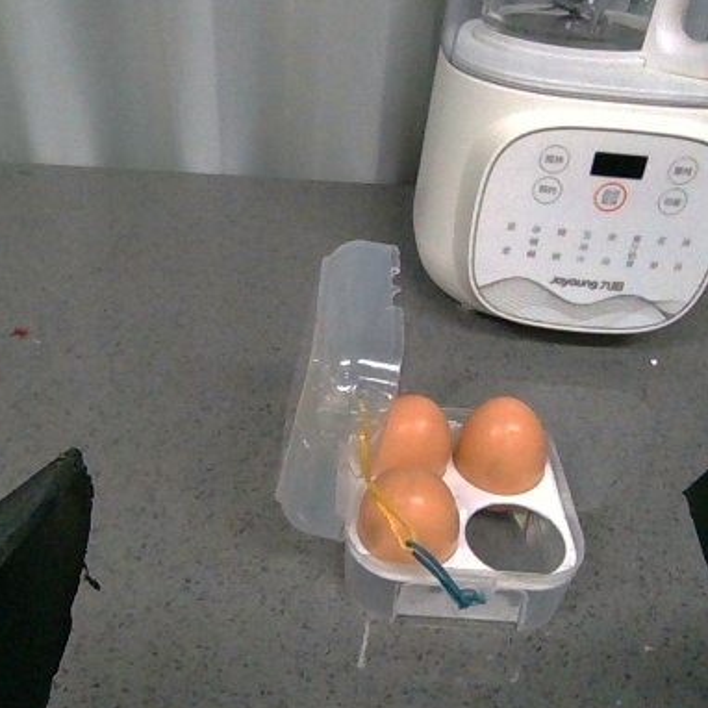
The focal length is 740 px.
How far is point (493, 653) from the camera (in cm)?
29.5
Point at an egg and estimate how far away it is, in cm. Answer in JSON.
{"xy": [501, 455], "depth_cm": 32.5}
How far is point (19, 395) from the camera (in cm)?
42.2
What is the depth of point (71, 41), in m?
0.654
